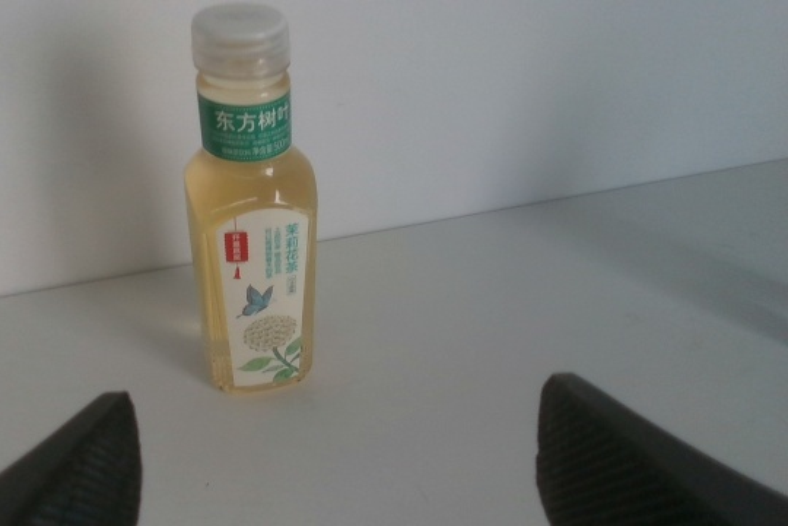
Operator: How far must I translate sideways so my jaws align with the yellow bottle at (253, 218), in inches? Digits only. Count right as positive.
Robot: -1.3
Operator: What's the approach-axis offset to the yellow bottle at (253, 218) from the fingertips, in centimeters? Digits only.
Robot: 17.9
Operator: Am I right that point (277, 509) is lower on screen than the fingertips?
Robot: yes
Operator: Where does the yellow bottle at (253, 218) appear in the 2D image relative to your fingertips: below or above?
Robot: above
